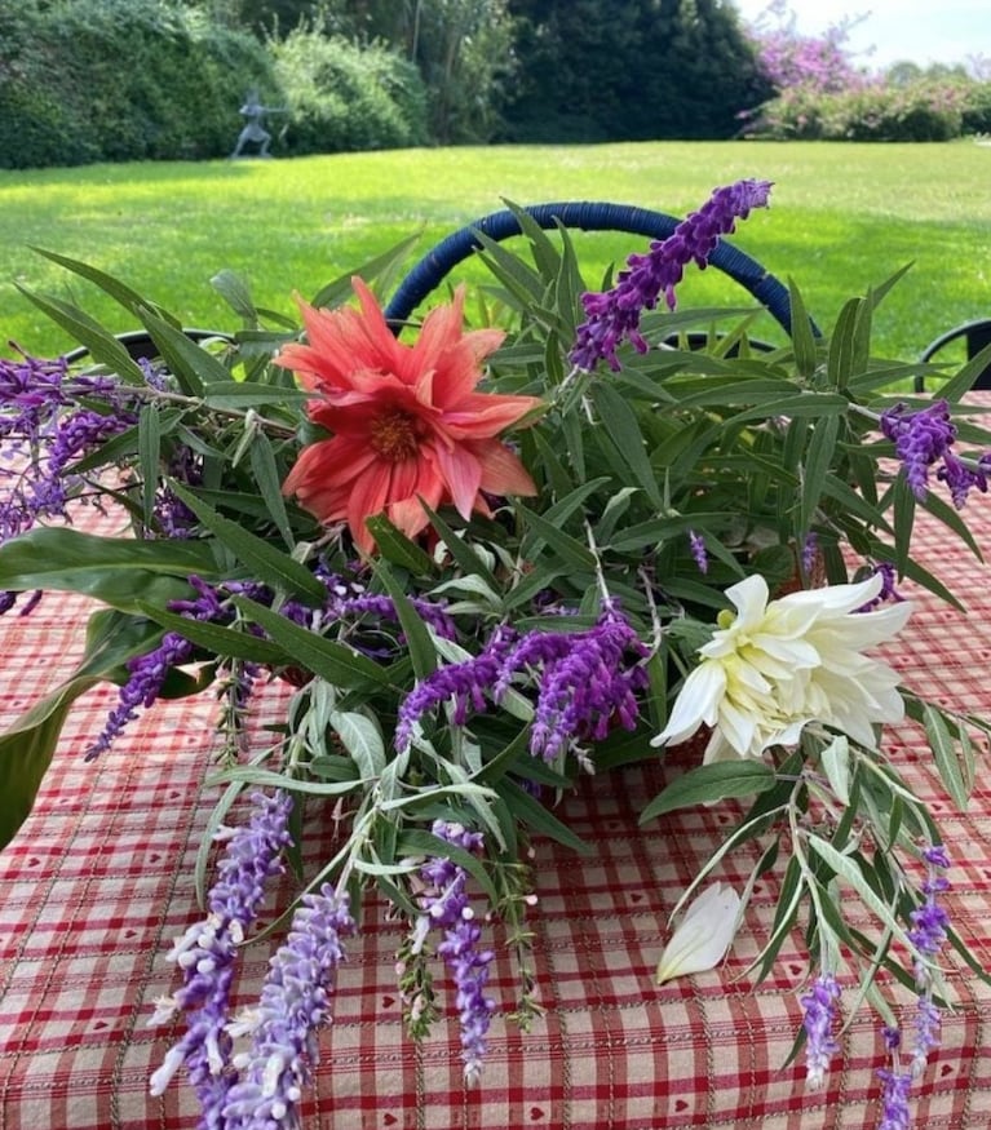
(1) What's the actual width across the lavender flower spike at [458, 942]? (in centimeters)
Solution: 3.5
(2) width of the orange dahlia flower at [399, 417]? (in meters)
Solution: 0.152
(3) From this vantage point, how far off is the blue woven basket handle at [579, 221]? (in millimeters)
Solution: 1338
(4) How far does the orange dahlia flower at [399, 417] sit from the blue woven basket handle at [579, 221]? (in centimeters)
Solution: 40.6
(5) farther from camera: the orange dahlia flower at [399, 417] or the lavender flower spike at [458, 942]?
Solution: orange dahlia flower
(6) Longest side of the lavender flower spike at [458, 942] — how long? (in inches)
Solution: 5.2
